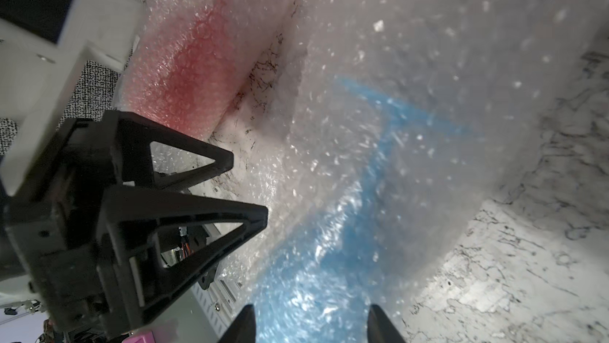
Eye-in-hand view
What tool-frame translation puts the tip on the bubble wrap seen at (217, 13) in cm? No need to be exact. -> Left: 7 cm; up: 11 cm; forward: 15 cm.
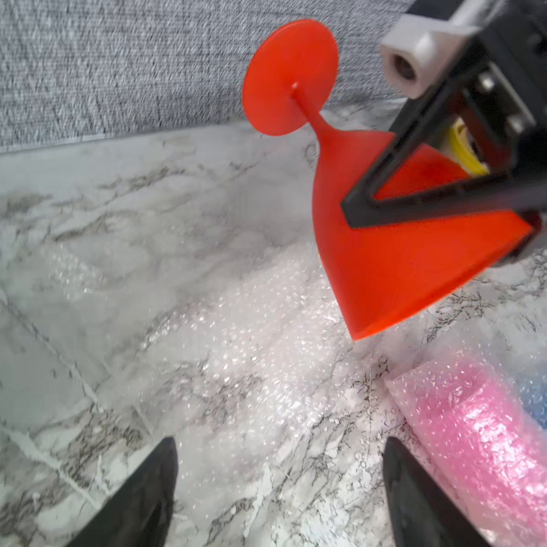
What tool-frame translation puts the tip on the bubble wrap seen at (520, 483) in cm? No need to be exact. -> Right: 18 cm; down: 14 cm; forward: 8 cm.
